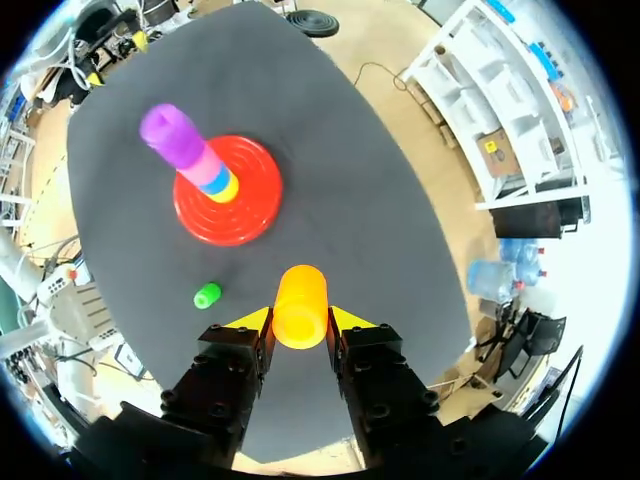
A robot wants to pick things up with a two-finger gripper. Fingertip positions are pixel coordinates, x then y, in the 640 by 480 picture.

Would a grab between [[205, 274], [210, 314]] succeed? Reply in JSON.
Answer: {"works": true}

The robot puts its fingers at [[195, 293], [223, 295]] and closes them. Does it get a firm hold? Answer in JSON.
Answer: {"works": true}

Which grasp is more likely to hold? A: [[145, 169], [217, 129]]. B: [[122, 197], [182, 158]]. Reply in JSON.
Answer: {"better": "A", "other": "slips"}

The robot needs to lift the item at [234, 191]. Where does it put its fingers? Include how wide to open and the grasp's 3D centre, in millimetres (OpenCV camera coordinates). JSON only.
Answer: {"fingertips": [[156, 168], [200, 113]], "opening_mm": 55, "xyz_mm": [-99, -71, 127]}

